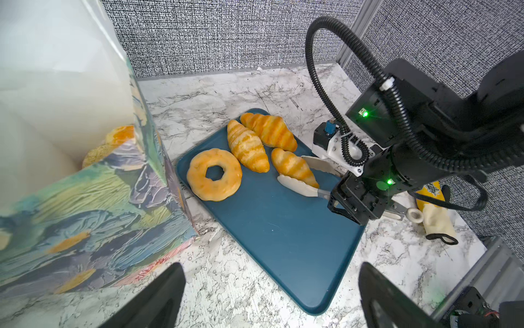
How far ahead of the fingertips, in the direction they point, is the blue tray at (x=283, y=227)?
21.4cm.
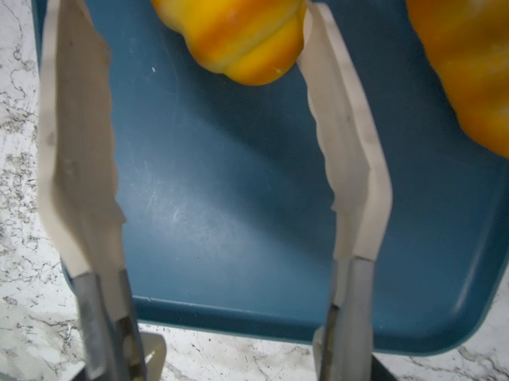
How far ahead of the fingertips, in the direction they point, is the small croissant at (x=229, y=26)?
5.3cm.
